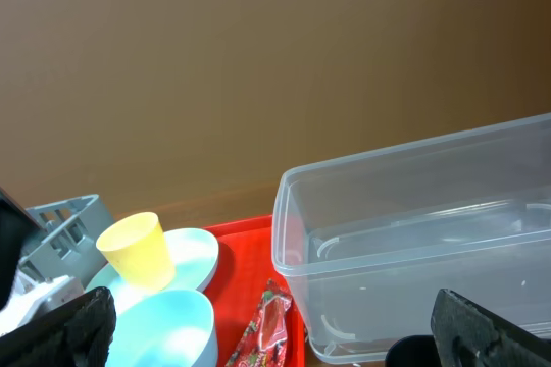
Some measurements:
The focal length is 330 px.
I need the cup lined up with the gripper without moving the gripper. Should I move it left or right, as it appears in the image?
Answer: Right
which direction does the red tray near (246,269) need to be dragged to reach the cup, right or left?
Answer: Left
